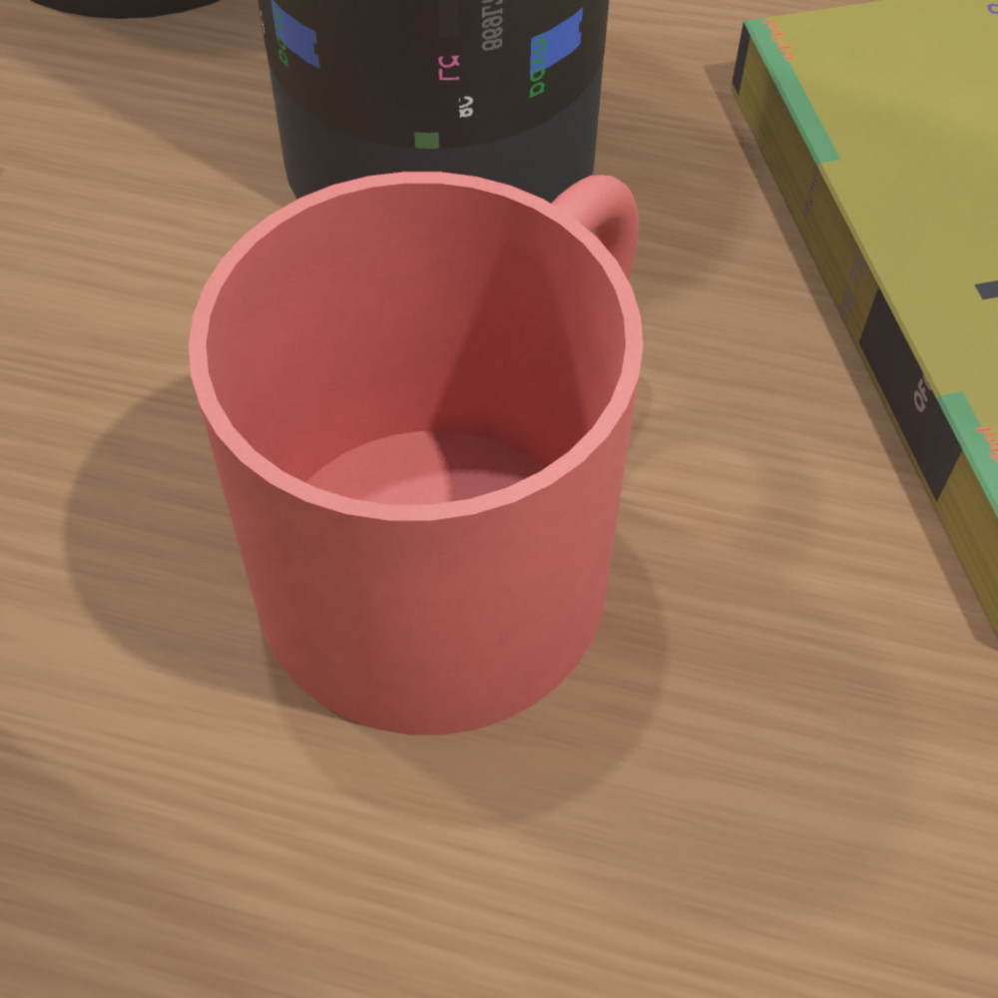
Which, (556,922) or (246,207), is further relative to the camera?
(246,207)

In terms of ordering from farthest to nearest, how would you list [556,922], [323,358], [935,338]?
[935,338] > [323,358] > [556,922]

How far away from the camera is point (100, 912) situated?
273 millimetres

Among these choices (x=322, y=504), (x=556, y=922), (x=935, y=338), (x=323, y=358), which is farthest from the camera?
(x=935, y=338)

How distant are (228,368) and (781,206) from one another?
0.604 ft

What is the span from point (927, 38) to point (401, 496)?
199 millimetres

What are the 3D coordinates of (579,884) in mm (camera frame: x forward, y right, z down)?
(277, 16, 77)

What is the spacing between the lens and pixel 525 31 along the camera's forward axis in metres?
0.314

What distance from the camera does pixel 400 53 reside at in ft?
1.025

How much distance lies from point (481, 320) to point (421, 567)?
0.079m

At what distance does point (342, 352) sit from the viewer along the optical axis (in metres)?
0.301

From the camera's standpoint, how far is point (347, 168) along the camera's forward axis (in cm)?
34.8

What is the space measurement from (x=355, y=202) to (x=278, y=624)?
3.34 inches

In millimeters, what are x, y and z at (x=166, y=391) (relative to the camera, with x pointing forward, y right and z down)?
(344, -82, -27)

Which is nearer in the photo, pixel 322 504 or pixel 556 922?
pixel 322 504

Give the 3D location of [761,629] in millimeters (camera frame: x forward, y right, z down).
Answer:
(309, 58, 29)

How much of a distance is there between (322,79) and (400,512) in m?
0.147

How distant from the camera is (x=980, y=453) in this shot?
0.306 metres

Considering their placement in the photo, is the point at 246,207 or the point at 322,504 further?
the point at 246,207

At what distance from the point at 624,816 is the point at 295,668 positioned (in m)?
0.075

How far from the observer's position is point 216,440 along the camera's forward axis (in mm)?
237

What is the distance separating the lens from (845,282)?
0.352 m

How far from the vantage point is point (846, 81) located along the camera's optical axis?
0.373 meters
